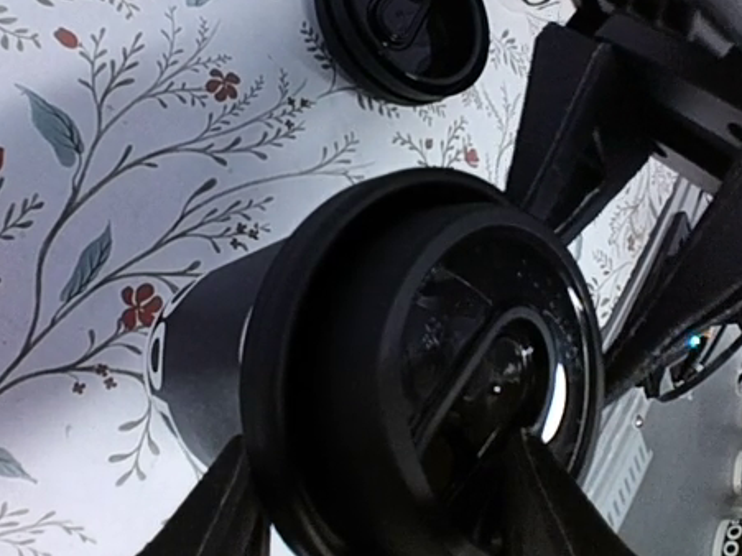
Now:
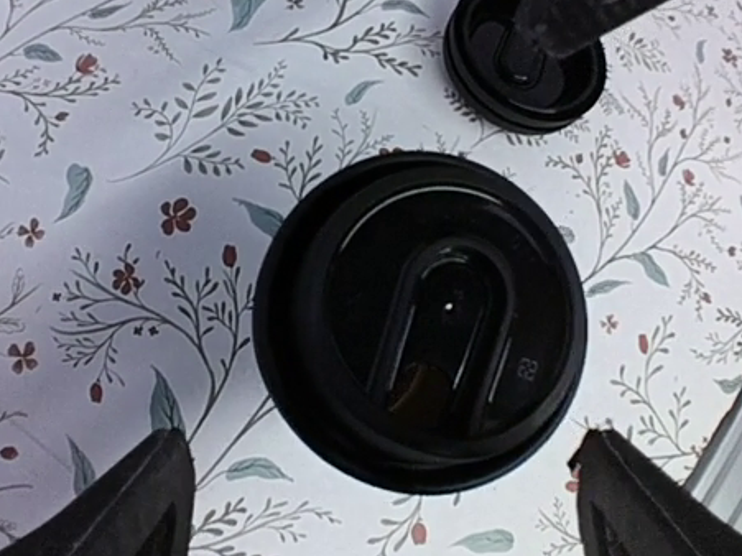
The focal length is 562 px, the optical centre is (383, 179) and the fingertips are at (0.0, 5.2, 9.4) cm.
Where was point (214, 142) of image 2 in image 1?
[13, 5]
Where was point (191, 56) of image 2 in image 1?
out of view
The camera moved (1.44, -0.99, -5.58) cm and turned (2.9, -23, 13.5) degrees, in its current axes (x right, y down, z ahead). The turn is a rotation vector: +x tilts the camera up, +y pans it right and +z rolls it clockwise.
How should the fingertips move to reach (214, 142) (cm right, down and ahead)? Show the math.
Match in image 1: (13, 5)
Lens distortion: too large to triangulate
Depth ≈ 25.2 cm
Right of the camera ≈ -7.8 cm
Down from the camera ≈ -1.7 cm
From the fingertips = (right, down, depth) - fingertips = (-7.8, -1.7, 25.2) - (0.0, 5.2, 9.4) = (-7.8, -6.9, 15.8) cm
Would closing now pinch that exact spot? no
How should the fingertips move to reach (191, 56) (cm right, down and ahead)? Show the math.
Match in image 1: out of view, so can't triangulate
Depth ≈ 26.4 cm
Right of the camera ≈ -9.5 cm
Down from the camera ≈ -6.1 cm
From the fingertips = (right, down, depth) - fingertips = (-9.5, -6.1, 26.4) - (0.0, 5.2, 9.4) = (-9.5, -11.3, 17.0) cm
Would closing now pinch that exact spot? no
